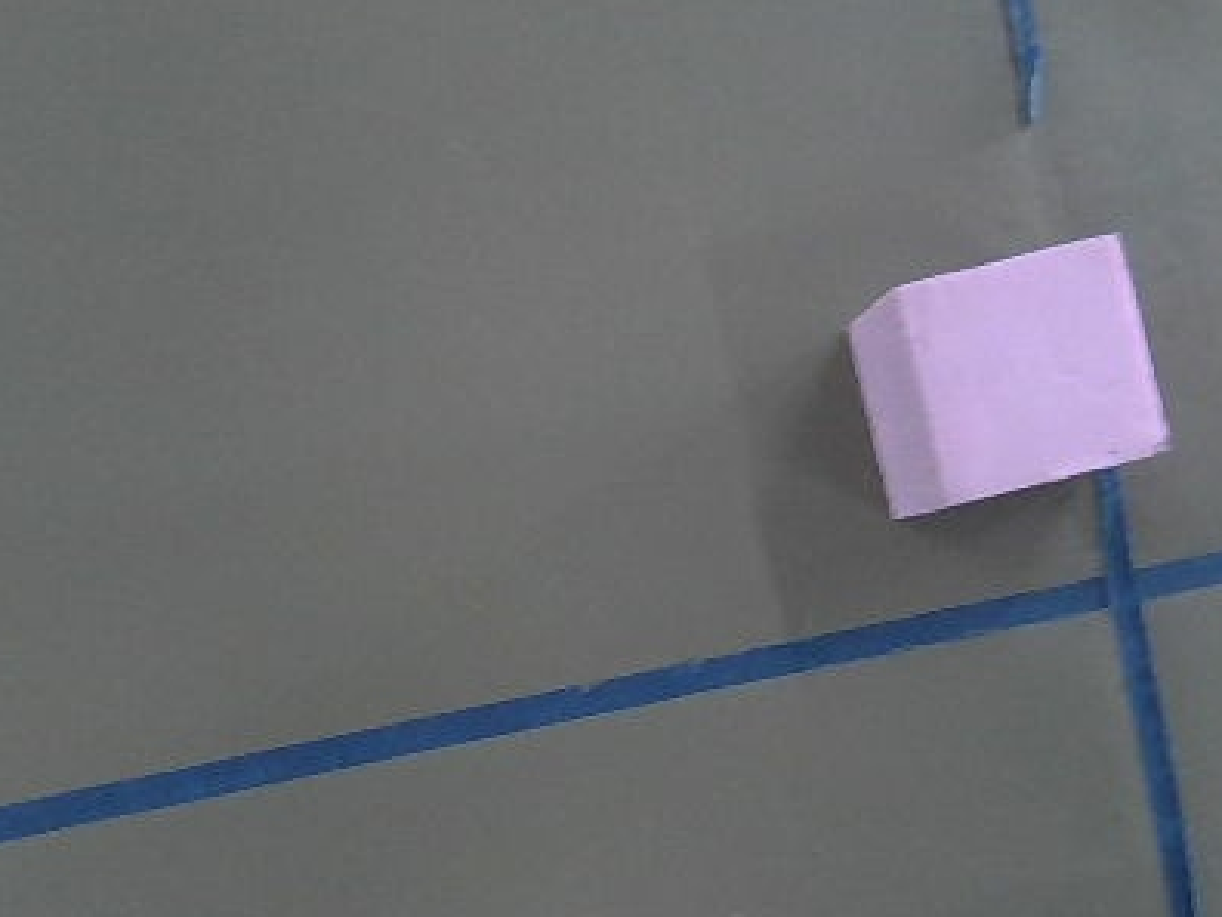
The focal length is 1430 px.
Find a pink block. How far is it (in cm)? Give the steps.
Position in the image: (1010, 378)
Endpoints: (869, 410), (1147, 340)
Size in pixels = √((1147 - 869)² + (410 - 340)²) = 287 px
Actual size ≈ 8.1 cm
Depth = focal length · actual size / size in pixels = 1430 · 8.1 / 287 = 40.4 cm
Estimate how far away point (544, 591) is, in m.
0.43
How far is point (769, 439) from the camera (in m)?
0.44
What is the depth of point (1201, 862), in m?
0.45
